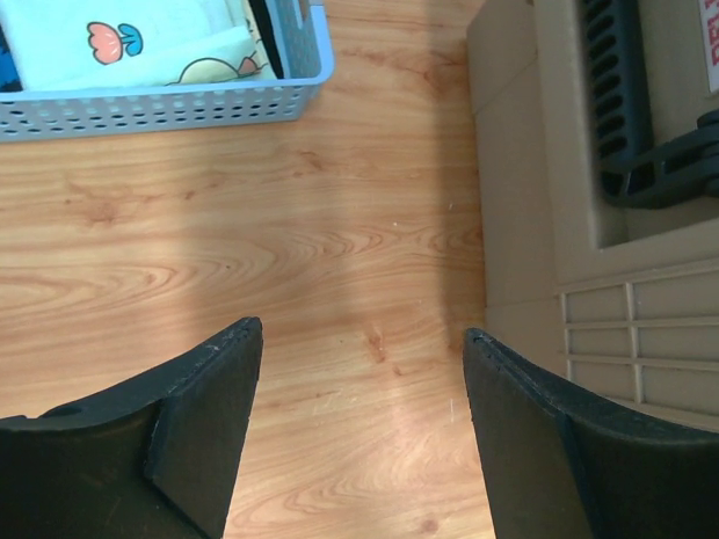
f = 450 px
Input: Depth comparison between the surface at (303, 201) and the surface at (145, 401): which is farther?
Output: surface at (303, 201)
Input: Depth reading at the surface at (538, 231) (cm)? No need to be exact.
Output: 34
Input: Camera-to-surface at (462, 271) range (cm)? No need to be exact.
Output: 45
Input: 7 centimetres — is the surface at (212, 485) closer than that to the camera? Answer yes or no.
Output: No.
Input: I need the actual distance from the surface at (145, 401) to the surface at (538, 231), not the on-screen one. Measure in cm. No need to be exact.
Output: 32
Input: What is the distance between the camera and the surface at (123, 478) (cm)? No need to be exact.
Output: 7
Input: Give me the depth of the surface at (379, 402). Measure in cm. No need to be exact.
Output: 41
